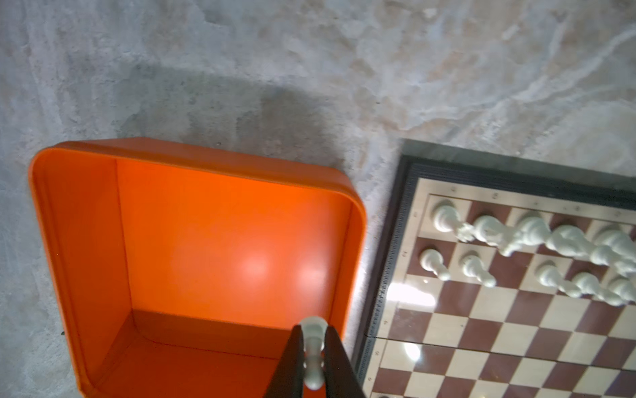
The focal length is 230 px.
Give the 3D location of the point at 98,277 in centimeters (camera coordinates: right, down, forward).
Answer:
(-16.4, 5.5, 16.4)

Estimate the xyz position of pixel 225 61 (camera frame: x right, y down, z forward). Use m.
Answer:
(-0.063, -0.087, 0.156)

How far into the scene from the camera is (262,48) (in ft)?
0.505

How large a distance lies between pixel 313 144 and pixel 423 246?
11.0cm

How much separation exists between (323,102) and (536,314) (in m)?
0.239

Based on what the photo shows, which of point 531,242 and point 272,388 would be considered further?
point 531,242

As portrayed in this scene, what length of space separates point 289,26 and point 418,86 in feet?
0.310

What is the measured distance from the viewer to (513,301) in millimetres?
189

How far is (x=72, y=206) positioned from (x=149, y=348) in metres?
0.146

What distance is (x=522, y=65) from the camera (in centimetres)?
15.8

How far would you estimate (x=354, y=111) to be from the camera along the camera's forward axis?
0.541ft

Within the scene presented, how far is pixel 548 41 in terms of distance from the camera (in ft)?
0.506

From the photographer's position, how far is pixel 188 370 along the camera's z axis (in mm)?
198

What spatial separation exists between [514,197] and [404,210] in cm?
7.8

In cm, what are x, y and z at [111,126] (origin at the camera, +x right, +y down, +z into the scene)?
(-15.3, -5.0, 16.6)

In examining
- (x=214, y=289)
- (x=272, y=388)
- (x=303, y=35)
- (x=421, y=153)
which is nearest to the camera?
(x=272, y=388)

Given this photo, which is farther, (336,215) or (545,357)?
(545,357)

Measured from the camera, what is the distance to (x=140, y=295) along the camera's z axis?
201 mm

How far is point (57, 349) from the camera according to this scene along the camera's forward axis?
0.222m

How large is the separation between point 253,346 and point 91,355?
0.122 meters

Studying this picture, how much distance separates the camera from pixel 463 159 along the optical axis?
174mm

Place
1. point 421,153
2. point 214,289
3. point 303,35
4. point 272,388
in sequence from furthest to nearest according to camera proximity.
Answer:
point 214,289
point 421,153
point 303,35
point 272,388
